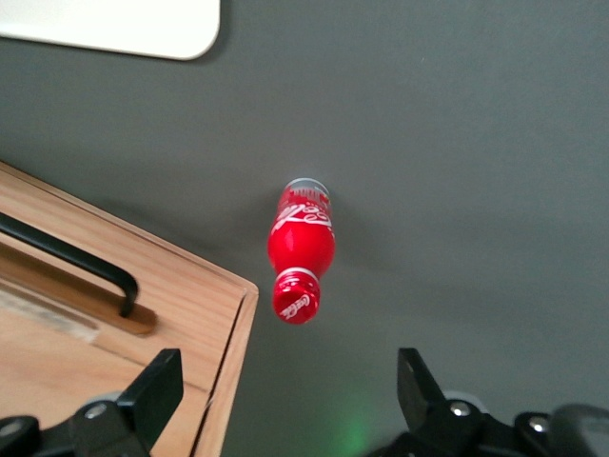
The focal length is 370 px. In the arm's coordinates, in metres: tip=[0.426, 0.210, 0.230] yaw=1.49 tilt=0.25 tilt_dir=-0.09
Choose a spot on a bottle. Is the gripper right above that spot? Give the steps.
Bottle: at (301, 238)
Going straight down, the gripper lands at: (292, 276)
Error right in the picture: about 0.005 m
Error up in the picture: about 0.004 m
Picture right, in the arm's axes = (cos(yaw), sin(yaw)) = (cos(1.49), sin(1.49)) = (0.081, 0.997)
Picture up, in the arm's axes = (-sin(yaw), cos(yaw)) = (-0.997, 0.081)
Move = error right * picture right + error up * picture up = 0.005 * (0.081, 0.997) + 0.004 * (-0.997, 0.081) = (-0.004, 0.005) m
Target = tip + move = (0.426, 0.210) + (-0.004, 0.005) = (0.422, 0.215) m
Distance to move = sqrt((-0.004)^2 + 0.005^2) = 0.006 m
Lined up (within 0.02 m)? 0.006 < 0.02, so yes
